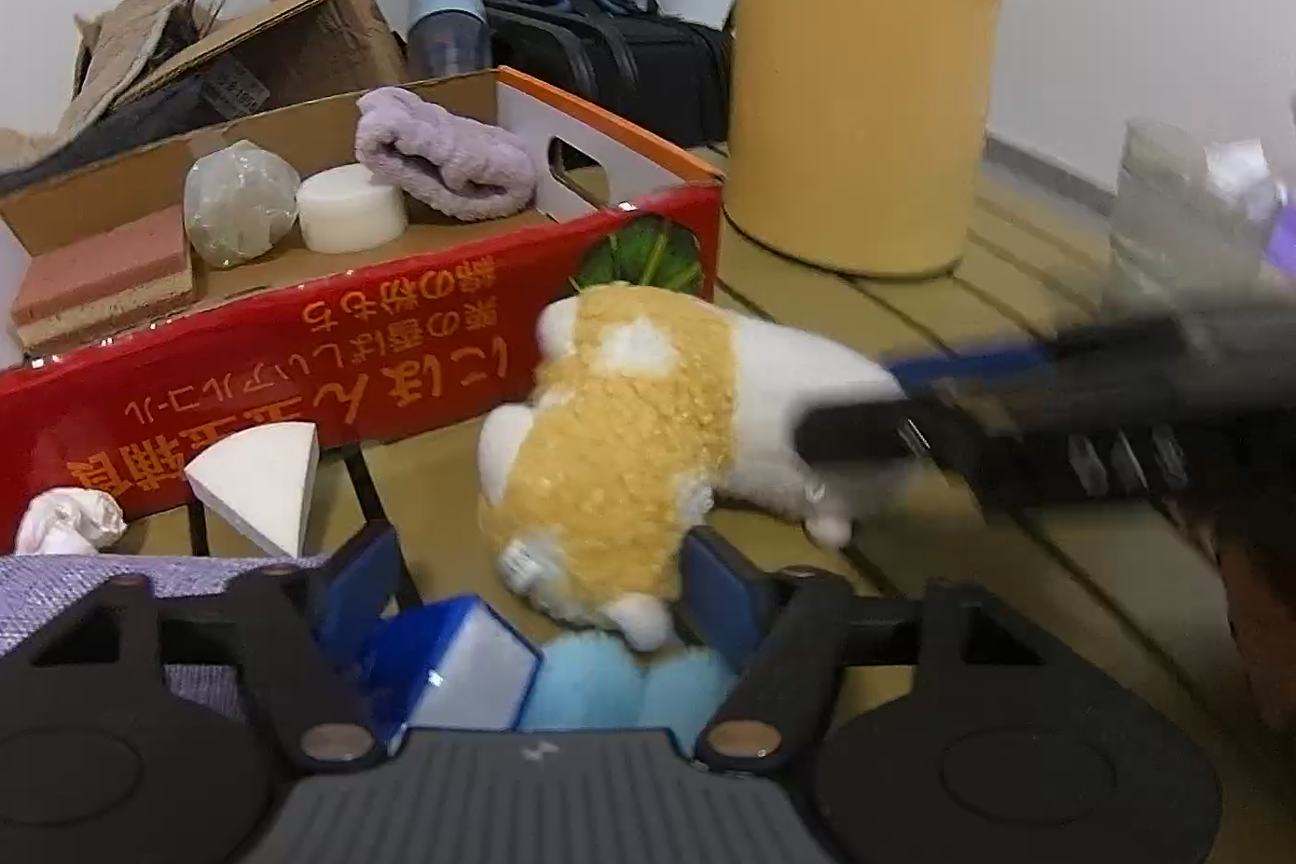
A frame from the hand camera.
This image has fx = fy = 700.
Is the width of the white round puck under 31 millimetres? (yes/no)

no

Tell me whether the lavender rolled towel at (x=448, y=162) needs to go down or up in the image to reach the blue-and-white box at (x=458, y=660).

down

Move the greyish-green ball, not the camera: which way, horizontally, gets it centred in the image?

right

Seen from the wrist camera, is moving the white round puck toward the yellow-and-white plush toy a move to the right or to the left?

right

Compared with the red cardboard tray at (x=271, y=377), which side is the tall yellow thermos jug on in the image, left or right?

right

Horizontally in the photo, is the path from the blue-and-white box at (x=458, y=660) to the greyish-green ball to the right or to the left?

left

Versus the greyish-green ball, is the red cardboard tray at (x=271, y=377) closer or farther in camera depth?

closer

